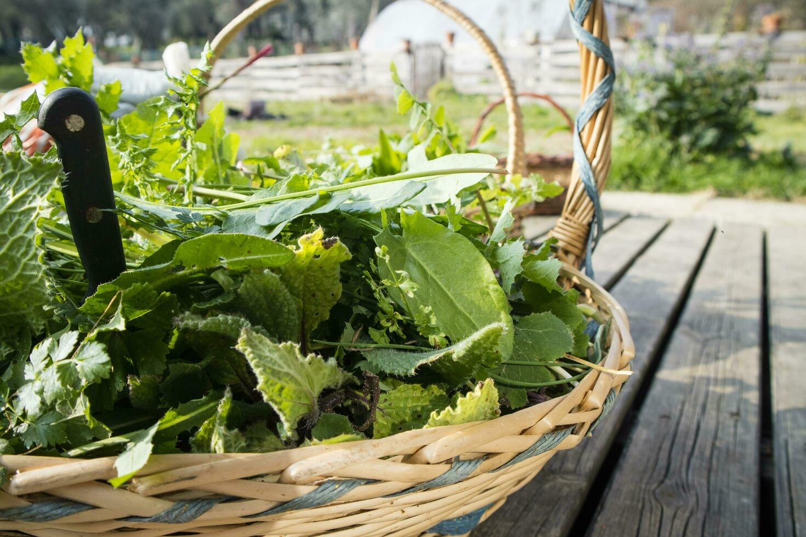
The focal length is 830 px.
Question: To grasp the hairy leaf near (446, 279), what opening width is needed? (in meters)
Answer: Close to 0.057 meters.

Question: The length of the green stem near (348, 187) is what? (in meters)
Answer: close to 0.206 meters

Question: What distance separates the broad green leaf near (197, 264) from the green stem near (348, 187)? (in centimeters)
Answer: It's about 9.9 centimeters.

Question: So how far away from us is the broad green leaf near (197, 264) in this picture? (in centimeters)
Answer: 45.8 centimeters, roughly.

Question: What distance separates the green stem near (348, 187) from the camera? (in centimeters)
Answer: Roughly 49.1 centimeters from the viewpoint.

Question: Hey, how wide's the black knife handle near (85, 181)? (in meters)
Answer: The black knife handle near (85, 181): about 0.027 meters.

